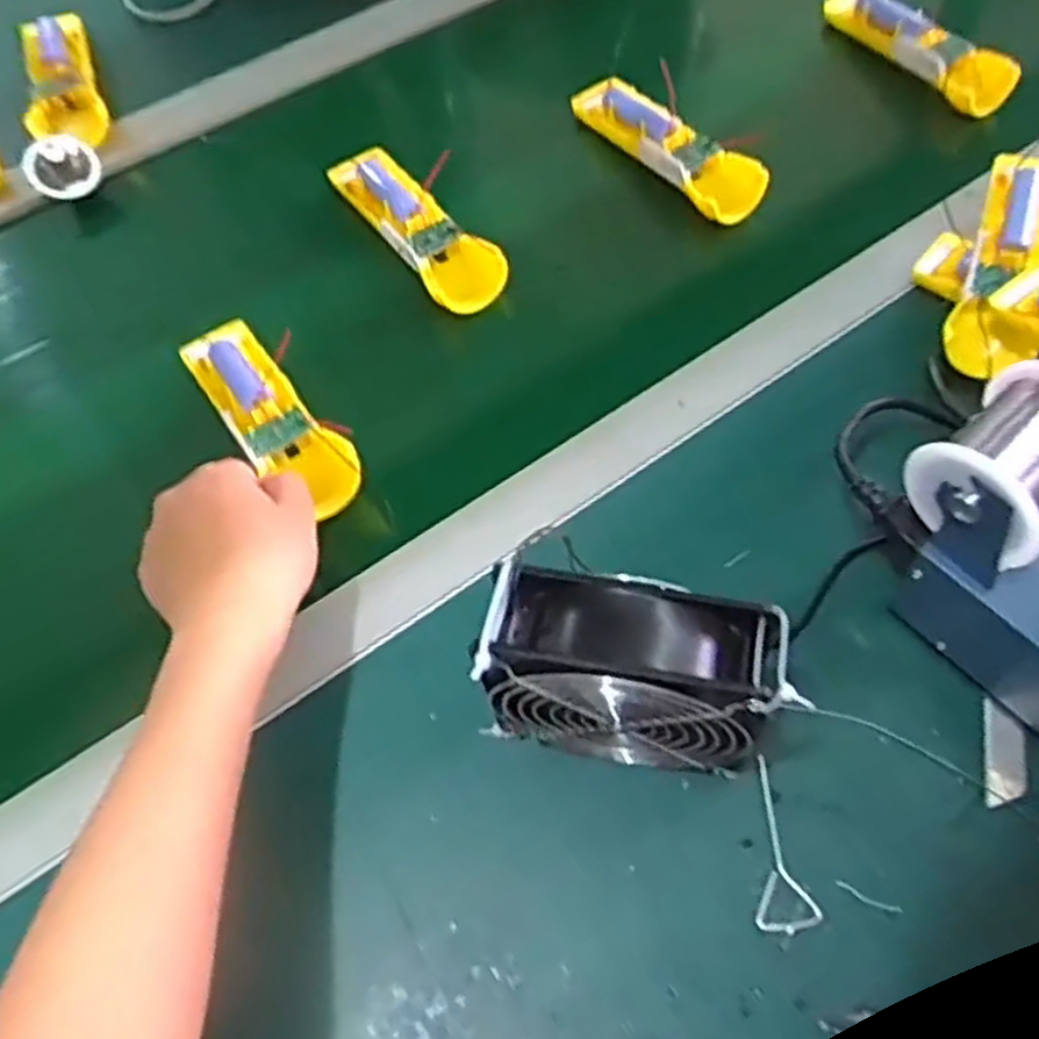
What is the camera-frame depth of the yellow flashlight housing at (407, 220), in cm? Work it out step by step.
Opposite edges: (358, 153), (492, 304)
True size across the line of sight ~ 13.7 cm
Apparent size = sqrt((492 - 358)**2 + (304 - 153)**2) = 202 px
Focal length ~ 920 px
Distance = focal length * true size / apparent size = 920 * 13.7 / 202 = 62.4 cm
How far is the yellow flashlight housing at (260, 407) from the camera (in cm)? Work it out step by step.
Opposite edges: (196, 338), (346, 508)
True size across the line of sight ~ 13.1 cm
Apparent size = sqrt((346 - 196)**2 + (508 - 338)**2) = 227 px
Distance = focal length * true size / apparent size = 920 * 13.1 / 227 = 53.1 cm
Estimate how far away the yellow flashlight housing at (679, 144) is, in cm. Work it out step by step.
Opposite edges: (573, 96), (759, 204)
True size across the line of sight ~ 15.4 cm
Apparent size = sqrt((759 - 573)**2 + (204 - 96)**2) = 215 px
Distance = focal length * true size / apparent size = 920 * 15.4 / 215 = 65.9 cm
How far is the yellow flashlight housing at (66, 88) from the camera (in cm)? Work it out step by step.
Opposite edges: (66, 12), (66, 134)
True size across the line of sight ~ 9.2 cm
Apparent size = 134 - 12 = 122 px
Distance = focal length * true size / apparent size = 920 * 9.2 / 122 = 69.4 cm
